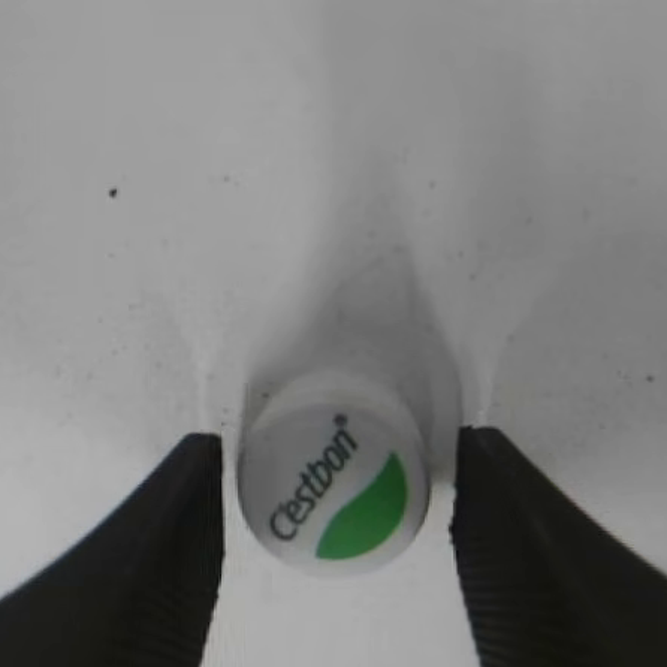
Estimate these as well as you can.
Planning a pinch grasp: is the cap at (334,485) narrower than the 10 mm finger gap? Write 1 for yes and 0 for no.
0
